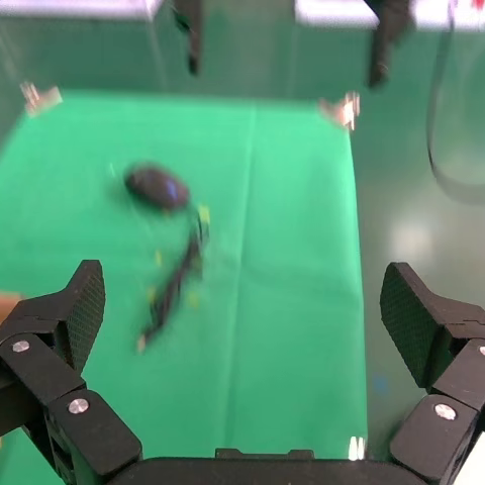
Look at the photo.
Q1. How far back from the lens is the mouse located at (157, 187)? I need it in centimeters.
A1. 62.6

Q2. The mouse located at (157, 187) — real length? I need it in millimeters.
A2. 101

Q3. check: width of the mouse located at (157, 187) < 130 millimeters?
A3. yes

